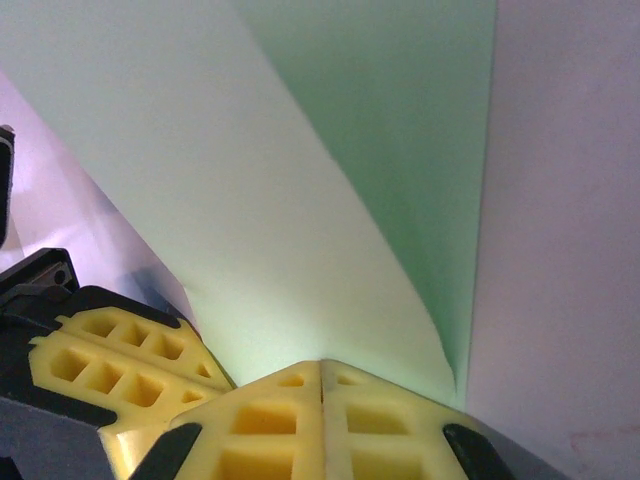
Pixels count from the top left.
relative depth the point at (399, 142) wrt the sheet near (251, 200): -1.2 inches.
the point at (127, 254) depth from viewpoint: 7.6 inches.
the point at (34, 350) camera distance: 4.7 inches.
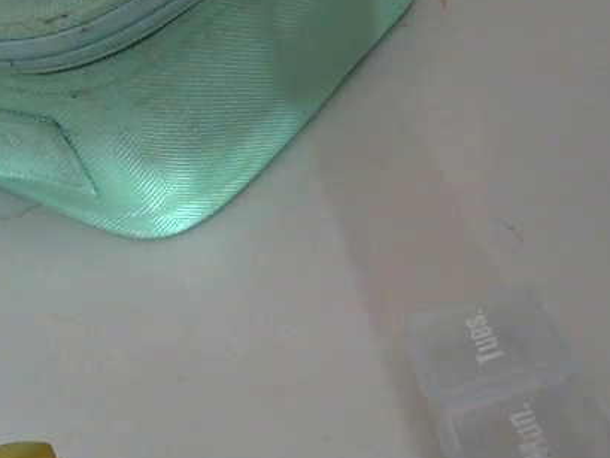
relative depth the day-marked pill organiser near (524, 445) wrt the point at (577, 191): -2.8 inches.
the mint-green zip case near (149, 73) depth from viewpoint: 7.3 inches.
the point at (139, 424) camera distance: 7.1 inches.
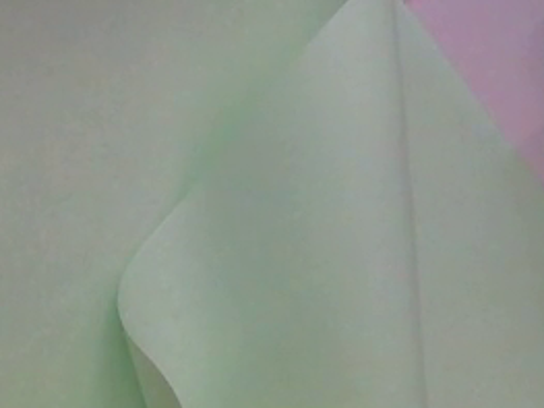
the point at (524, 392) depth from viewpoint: 5.0 inches.
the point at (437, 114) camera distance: 5.0 inches.
